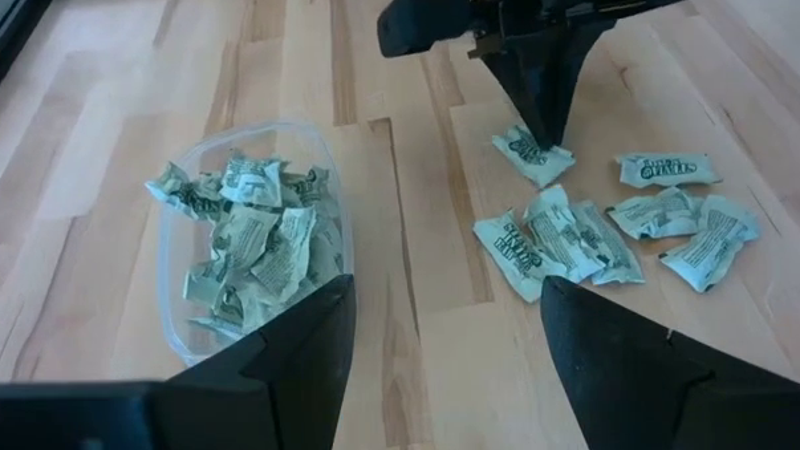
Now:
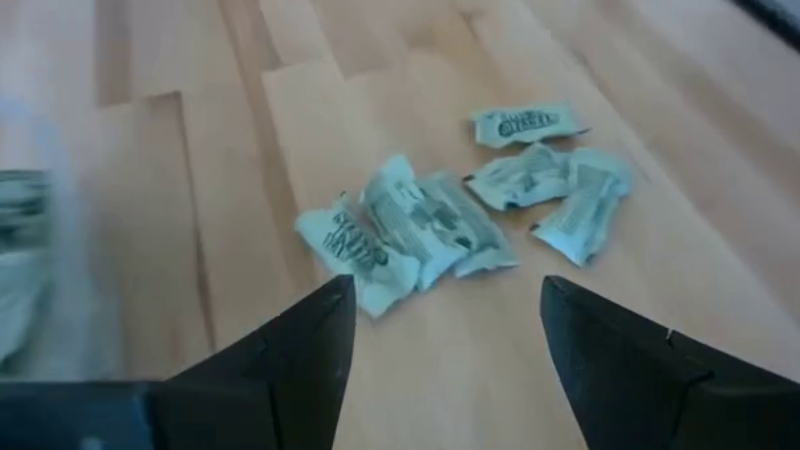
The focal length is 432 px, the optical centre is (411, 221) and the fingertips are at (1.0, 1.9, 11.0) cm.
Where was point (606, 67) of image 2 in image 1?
[750, 123]
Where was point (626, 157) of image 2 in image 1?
[757, 208]
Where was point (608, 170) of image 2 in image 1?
[737, 217]
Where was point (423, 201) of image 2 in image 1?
[574, 223]
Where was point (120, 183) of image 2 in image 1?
[350, 182]
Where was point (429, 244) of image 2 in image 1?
[575, 256]
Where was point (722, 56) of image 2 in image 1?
out of view
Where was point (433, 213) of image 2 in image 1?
[580, 233]
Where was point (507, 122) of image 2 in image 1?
[649, 167]
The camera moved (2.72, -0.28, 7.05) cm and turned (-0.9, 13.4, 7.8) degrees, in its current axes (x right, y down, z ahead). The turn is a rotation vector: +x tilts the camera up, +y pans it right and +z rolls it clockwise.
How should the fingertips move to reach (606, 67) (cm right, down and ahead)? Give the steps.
Match in image 1: (750, 123)
Lens distortion: small
With the camera's turn undone = (750, 123) rotated by (0.9, -13.4, -7.8) degrees = (597, 96)
Disparity in y = 96 - 67 = 29 px
Pixels from centre = 96 - 221 = -125 px
Depth = (focal length * move down - pixels from centre * move ahead) / disparity = (432 * (-0.28) - (-125) * 7.05) / 29 = (-120.96 - (-881.25)) / 29 = 760.29 / 29 = 26.2 cm
Right of the camera: about 12.0 cm
Down from the camera: about -9.4 cm
From the fingertips = (right, down, depth) - fingertips = (12.0, -9.4, 26.2) - (1.0, 1.9, 11.0) = (11.0, -11.3, 15.2) cm
Is that point where the fingertips would close? no
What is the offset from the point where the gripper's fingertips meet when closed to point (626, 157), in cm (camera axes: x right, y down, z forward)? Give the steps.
Match in image 1: (757, 208)
Lens distortion: small, but the point shifts too little to triangulate reliably
Estimated depth: about 21.6 cm
Right of the camera: about 10.9 cm
Down from the camera: about -3.2 cm
From the fingertips = (right, down, depth) - fingertips = (10.9, -3.2, 21.6) - (1.0, 1.9, 11.0) = (9.9, -5.1, 10.6) cm
Is that point where the fingertips would close? no
